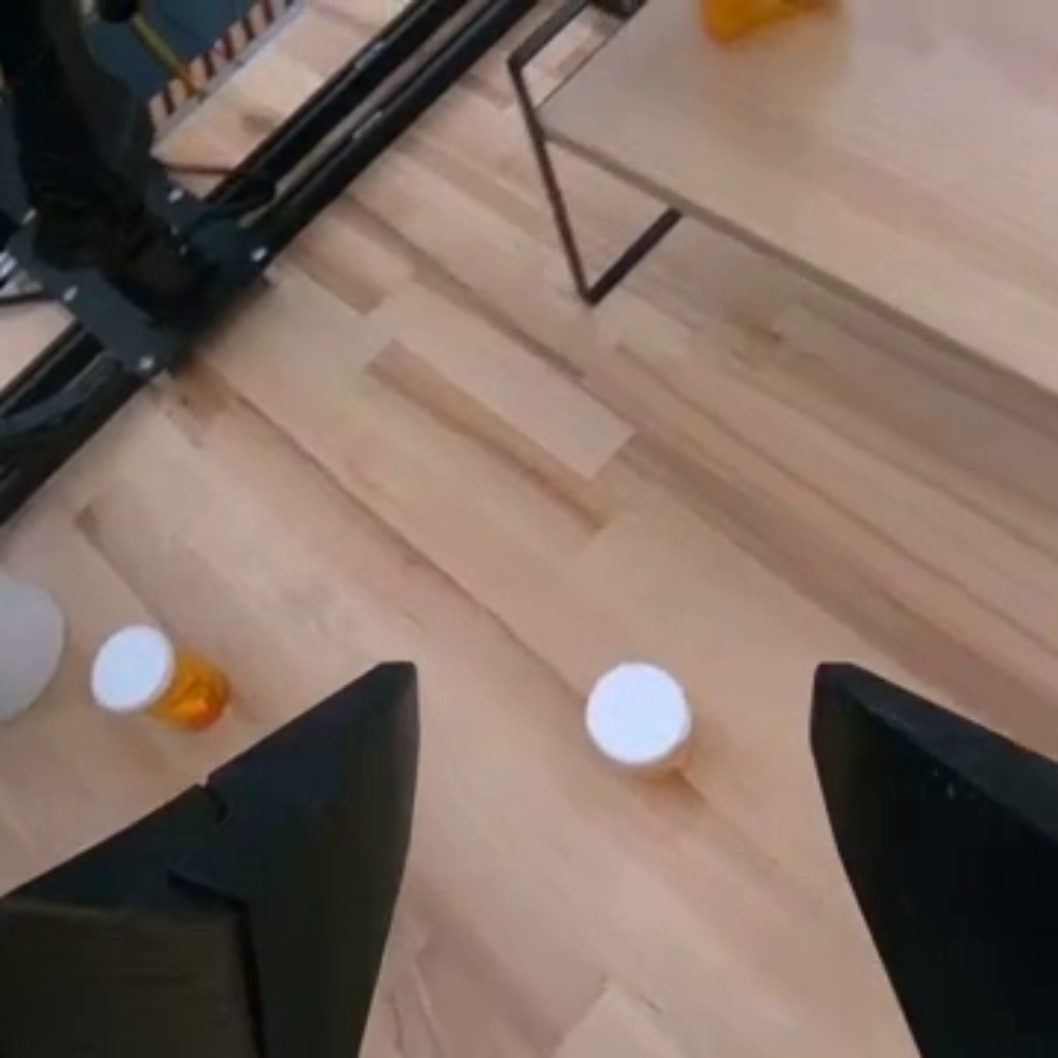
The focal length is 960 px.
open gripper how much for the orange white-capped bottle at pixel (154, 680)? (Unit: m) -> Approx. 0.041 meters.
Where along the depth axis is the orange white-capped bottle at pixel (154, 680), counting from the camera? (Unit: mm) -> Approx. 482 millimeters.
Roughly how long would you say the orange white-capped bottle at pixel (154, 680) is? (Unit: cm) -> Approx. 7.6 centimeters.
